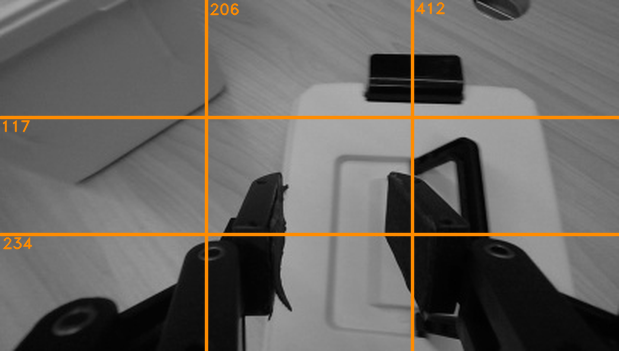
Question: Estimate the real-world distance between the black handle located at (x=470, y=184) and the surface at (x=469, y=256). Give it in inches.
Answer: 4.2 in.

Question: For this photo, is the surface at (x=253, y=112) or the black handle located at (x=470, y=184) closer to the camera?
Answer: The black handle located at (x=470, y=184).

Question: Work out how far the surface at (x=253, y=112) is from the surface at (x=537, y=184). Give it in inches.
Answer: 8.4 in.

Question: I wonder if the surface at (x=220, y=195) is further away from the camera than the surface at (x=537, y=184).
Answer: Yes.

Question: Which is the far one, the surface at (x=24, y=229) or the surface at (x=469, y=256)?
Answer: The surface at (x=24, y=229).

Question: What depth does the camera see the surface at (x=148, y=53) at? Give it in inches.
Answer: 7.8 in.

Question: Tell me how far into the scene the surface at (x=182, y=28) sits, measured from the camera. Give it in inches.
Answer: 7.9 in.

